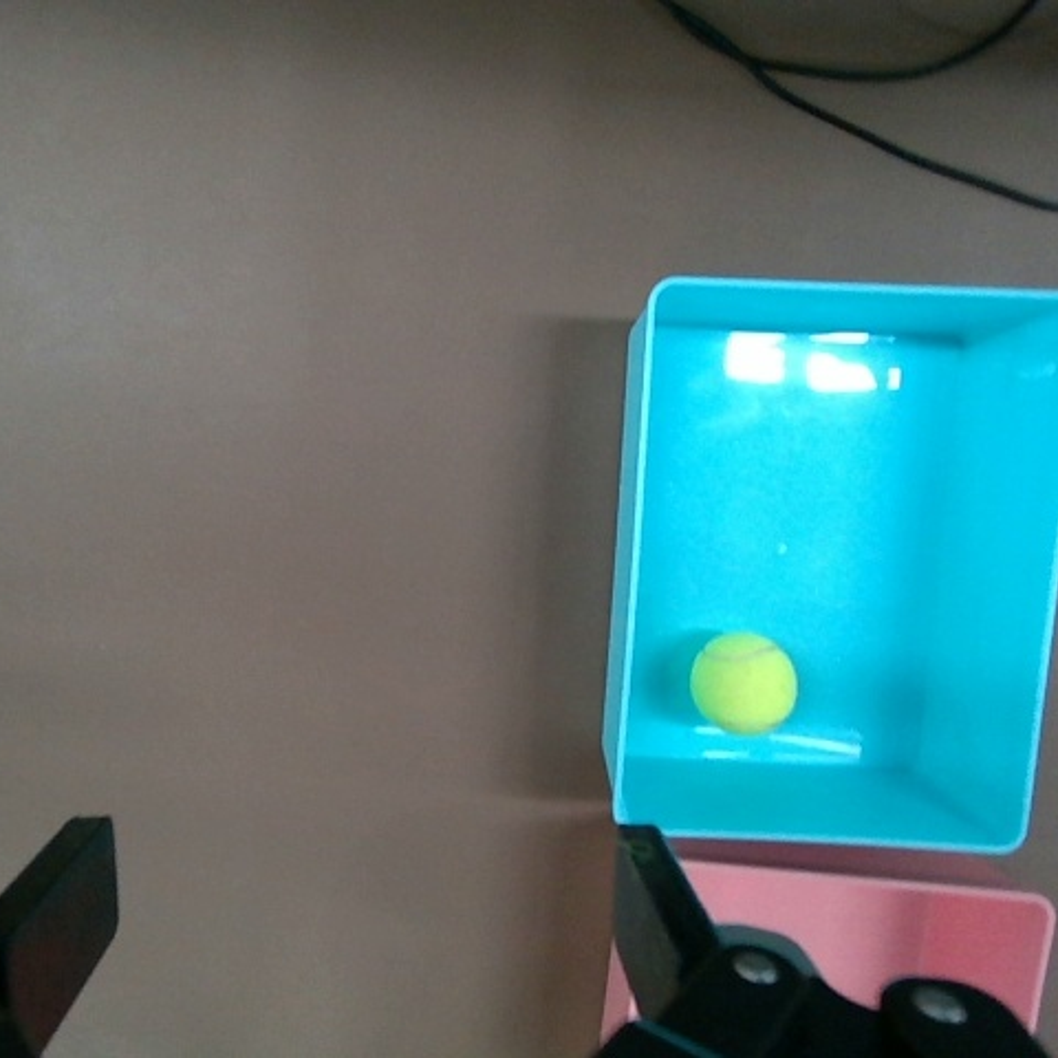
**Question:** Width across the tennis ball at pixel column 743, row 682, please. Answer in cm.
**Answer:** 6.4 centimeters.

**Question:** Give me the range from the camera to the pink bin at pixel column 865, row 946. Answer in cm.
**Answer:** 60.0 centimeters.

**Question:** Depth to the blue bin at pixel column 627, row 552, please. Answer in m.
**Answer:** 0.511 meters.

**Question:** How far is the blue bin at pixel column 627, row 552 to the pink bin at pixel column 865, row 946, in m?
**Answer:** 0.353 meters.

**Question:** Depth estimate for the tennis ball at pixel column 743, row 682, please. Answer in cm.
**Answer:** 53.2 centimeters.

